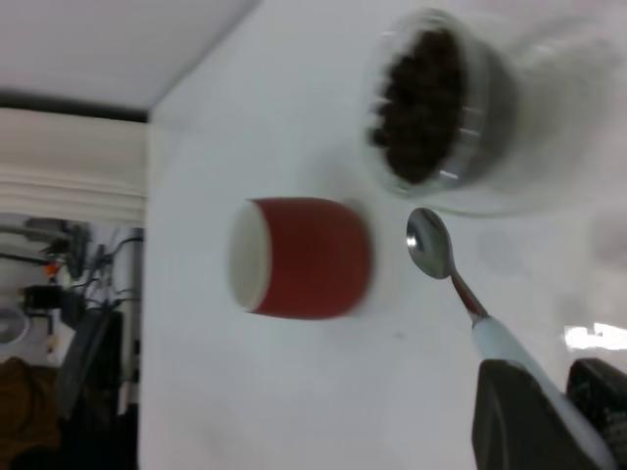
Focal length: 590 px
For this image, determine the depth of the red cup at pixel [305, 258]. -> 0.404 m
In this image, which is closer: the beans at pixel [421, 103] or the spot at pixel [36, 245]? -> the beans at pixel [421, 103]
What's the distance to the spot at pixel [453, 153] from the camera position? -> 0.265 m
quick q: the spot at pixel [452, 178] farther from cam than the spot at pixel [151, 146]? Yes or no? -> no
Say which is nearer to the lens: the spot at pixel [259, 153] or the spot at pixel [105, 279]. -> the spot at pixel [259, 153]
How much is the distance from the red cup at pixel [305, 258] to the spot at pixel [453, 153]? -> 0.162 m
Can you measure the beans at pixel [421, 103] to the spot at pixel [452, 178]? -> 0.048 m
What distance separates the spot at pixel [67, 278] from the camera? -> 2.300 m
